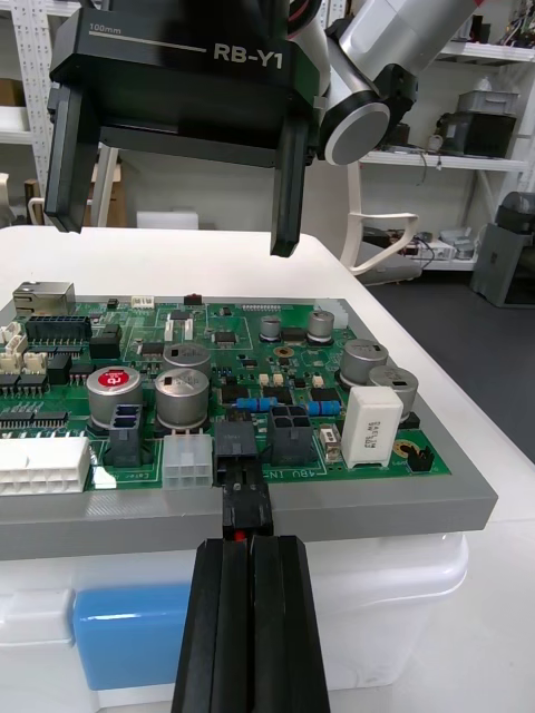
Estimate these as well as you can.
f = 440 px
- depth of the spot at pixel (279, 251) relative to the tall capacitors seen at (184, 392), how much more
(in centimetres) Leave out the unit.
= 5.6
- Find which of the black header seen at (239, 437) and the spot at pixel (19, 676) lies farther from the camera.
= spot at pixel (19, 676)
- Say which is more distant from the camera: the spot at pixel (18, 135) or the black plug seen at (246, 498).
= spot at pixel (18, 135)
